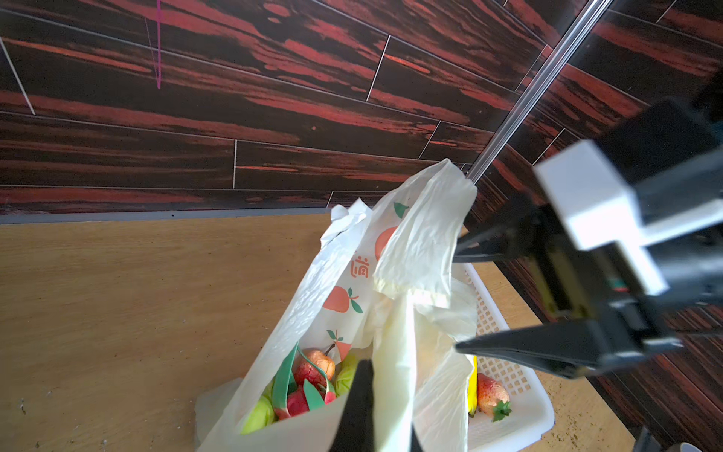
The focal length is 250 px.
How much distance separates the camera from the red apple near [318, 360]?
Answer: 336mm
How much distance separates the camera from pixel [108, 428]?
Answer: 279mm
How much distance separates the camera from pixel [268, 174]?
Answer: 532mm
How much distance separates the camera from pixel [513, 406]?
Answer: 428mm
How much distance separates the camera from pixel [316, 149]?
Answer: 540mm
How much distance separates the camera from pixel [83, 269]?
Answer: 366mm
